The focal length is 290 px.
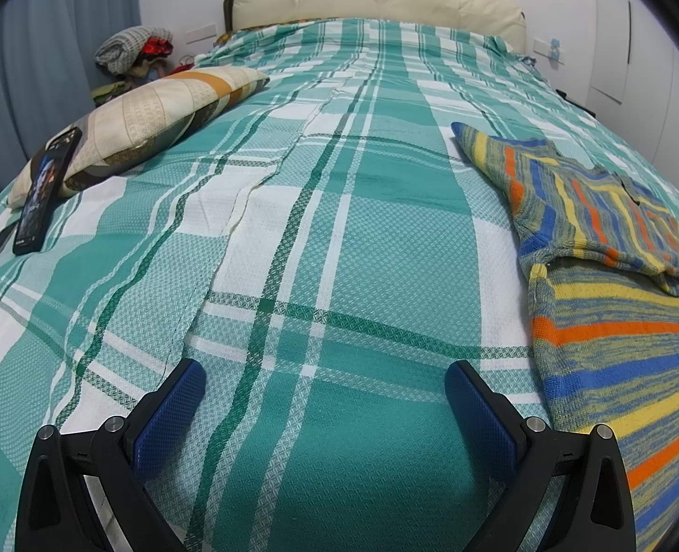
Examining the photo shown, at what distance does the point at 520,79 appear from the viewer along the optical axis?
87.6 cm

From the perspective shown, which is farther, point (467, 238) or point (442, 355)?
point (467, 238)

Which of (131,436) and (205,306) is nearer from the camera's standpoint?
(131,436)

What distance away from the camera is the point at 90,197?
192 millimetres

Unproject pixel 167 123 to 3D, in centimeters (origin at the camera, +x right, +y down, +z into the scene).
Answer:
(-16.2, -15.0, 21.3)

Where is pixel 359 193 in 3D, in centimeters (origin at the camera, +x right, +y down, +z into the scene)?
(1.2, -4.7, 16.2)

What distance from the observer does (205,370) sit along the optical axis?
0.09 m

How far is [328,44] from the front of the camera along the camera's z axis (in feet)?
3.15

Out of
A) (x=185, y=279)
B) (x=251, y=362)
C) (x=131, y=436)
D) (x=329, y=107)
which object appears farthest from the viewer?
(x=329, y=107)

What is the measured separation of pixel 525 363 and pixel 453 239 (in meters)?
0.07

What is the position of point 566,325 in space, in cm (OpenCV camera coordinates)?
(10.7, 2.2, 10.3)

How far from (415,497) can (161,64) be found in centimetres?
230.5

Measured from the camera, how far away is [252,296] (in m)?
0.11

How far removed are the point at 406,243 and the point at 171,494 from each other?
141 millimetres

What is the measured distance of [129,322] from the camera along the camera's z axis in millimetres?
99

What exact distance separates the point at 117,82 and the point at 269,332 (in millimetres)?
2078

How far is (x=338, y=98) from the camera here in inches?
12.79

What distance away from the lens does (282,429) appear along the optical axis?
0.08 meters

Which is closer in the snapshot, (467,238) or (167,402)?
(167,402)

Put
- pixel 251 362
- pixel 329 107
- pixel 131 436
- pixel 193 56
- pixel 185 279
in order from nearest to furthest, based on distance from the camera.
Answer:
pixel 131 436 < pixel 251 362 < pixel 185 279 < pixel 329 107 < pixel 193 56

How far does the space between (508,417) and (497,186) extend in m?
0.16

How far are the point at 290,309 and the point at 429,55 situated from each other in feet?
4.36

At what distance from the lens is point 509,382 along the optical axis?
0.09 meters
